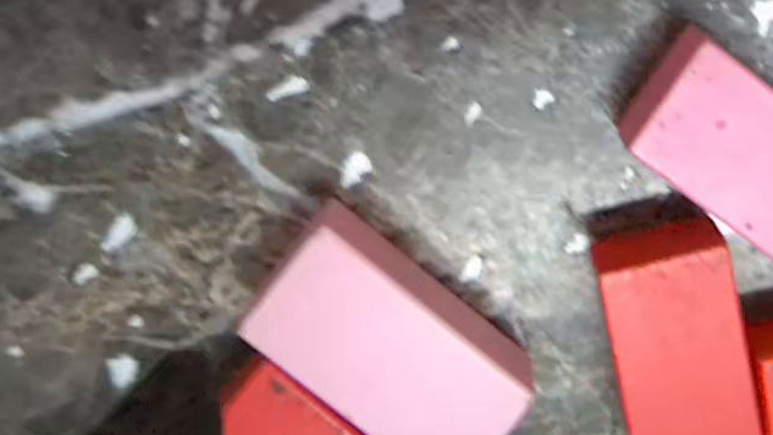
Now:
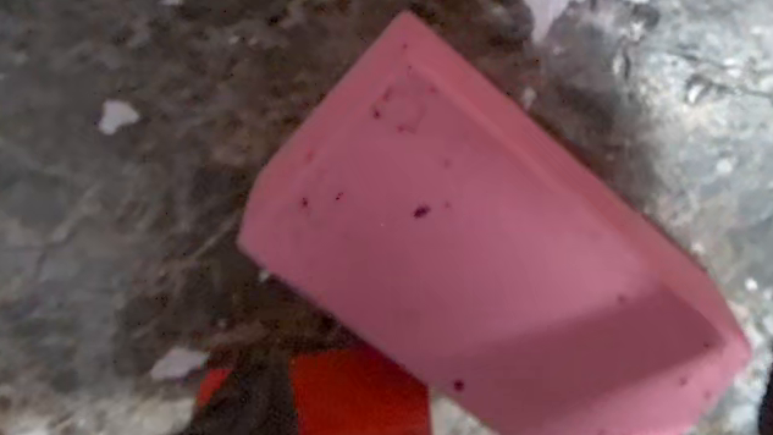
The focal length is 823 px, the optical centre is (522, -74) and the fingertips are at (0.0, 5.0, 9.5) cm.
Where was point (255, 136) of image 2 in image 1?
[612, 103]
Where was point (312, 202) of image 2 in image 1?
[663, 122]
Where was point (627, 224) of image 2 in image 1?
out of view
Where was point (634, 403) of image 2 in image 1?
out of view
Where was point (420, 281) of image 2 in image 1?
[725, 163]
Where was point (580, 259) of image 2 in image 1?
out of view
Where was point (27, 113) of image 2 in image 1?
[499, 101]
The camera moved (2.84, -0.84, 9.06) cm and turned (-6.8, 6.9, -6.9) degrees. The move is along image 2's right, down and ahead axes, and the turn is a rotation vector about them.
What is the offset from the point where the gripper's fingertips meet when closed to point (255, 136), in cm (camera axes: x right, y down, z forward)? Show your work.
Same point in image 1: (612, 103)
Lens distortion: small
With the camera's turn undone = (612, 103) rotated by (6.8, -6.9, 6.9) degrees = (496, 6)
Shift in x = 496 - 255 = 241 px
Pixels from centre = 496 - 522 = -26 px
Depth = (focal length × move right - pixels from centre × move ahead) / shift = (823 × 2.84 - (-26) × 9.06) / 241 = (2337.32 - (-235.56)) / 241 = 2572.88 / 241 = 10.7 cm
Right of the camera = (x - centre x) × depth / focal length = (255 - 522) × 10.7 / 823 = -3.5 cm
Down from the camera = (y - centre y) × depth / focal length = (136 - (-74)) × 10.7 / 823 = 2.7 cm
From the fingertips = (right, down, depth) - fingertips = (-3.5, 2.7, 10.7) - (0.0, 5.0, 9.5) = (-3.5, -2.3, 1.2) cm
Is that point where the fingertips would close? no
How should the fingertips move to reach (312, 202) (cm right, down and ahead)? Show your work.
Same point in image 1: (663, 122)
Lens distortion: small
With the camera's turn undone = (663, 122) rotated by (6.8, -6.9, 6.9) degrees = (543, 29)
Shift in x = 543 - 312 = 231 px
Pixels from centre = 543 - 522 = 21 px
Depth = (focal length × move right - pixels from centre × move ahead) / shift = (823 × 2.84 - 21 × 9.06) / 231 = (2337.32 - 190.26) / 231 = 2147.06 / 231 = 9.3 cm
Right of the camera ≈ -2.4 cm
Down from the camera ≈ 2.9 cm
From the fingertips = (right, down, depth) - fingertips = (-2.4, 2.9, 9.3) - (0.0, 5.0, 9.5) = (-2.4, -2.1, -0.2) cm
Is that point where the fingertips would close? no
